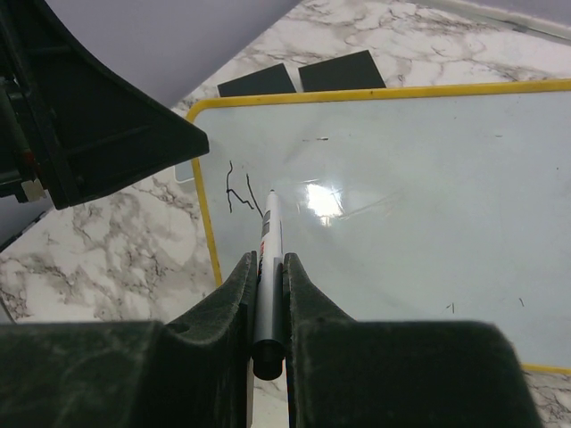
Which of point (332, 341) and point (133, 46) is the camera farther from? Point (133, 46).
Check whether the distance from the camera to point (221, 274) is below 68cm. Yes.
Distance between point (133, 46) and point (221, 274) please 37.5cm.
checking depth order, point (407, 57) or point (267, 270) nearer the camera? Point (267, 270).
